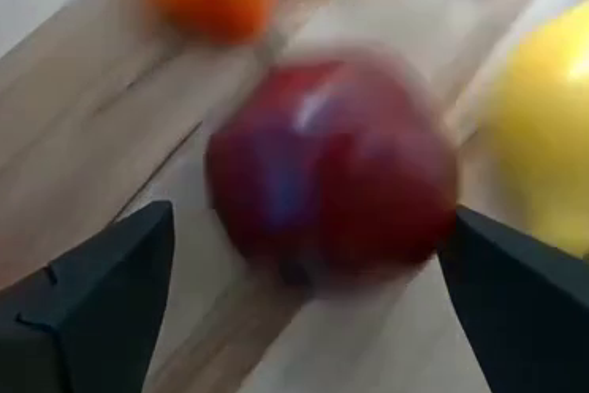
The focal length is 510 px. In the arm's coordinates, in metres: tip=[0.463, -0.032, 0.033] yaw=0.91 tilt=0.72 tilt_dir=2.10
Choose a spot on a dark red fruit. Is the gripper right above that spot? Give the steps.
Dark red fruit: pixel (331, 168)
Spot straight below the gripper: (303, 233)
Gap right in the image ≈ -0.004 m
Gap up in the image ≈ 0.008 m
Image right, in the arm's axes = (cos(yaw), sin(yaw)) = (cos(0.91), sin(0.91)) = (0.614, 0.790)
Image up, in the arm's axes = (-sin(yaw), cos(yaw)) = (-0.790, 0.614)
Move = gap right × image right + gap up × image up = -0.004 × (0.614, 0.790) + 0.008 × (-0.790, 0.614) = (-0.009, 0.002) m
Goal = tip + move = (0.463, -0.032) + (-0.009, 0.002) = (0.454, -0.030) m
Length of the move = √((-0.009)² + 0.002²) = 0.009 m
Lined up (within 0.02 m)? 0.009 < 0.02, so yes
